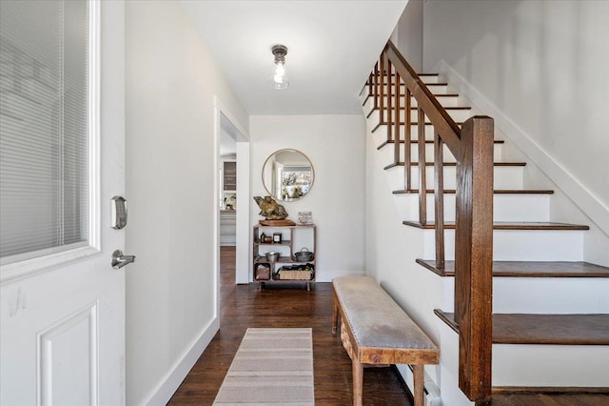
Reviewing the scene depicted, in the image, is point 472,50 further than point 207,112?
Yes

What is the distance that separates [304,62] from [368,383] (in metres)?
2.41

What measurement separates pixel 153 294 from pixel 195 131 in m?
1.08

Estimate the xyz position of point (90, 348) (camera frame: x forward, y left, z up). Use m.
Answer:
(0.79, 0.62, -0.42)

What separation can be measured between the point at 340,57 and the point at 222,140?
3.96m

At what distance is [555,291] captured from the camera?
1.30 meters

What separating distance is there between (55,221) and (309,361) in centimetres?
169

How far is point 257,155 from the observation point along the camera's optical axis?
12.4 ft

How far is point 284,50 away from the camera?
81.1 inches

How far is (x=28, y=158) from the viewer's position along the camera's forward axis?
0.66m

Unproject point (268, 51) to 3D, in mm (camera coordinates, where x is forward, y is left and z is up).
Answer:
(2109, 276, 1168)

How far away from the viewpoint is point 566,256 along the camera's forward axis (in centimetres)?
155

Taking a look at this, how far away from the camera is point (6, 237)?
0.60 metres

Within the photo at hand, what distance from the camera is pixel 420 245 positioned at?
1.52 meters

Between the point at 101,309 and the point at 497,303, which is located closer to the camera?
the point at 101,309

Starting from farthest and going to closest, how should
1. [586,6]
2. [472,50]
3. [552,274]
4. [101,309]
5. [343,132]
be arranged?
[343,132] → [472,50] → [586,6] → [552,274] → [101,309]

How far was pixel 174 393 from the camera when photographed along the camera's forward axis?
5.10ft

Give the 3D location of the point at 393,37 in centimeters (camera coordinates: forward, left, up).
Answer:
(308, -101, 187)

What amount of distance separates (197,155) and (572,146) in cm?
240

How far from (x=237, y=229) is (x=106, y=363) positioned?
2.86 metres

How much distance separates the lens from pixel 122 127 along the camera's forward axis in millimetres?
948

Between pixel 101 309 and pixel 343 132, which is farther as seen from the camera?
pixel 343 132

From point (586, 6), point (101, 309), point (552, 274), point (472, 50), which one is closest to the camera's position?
point (101, 309)
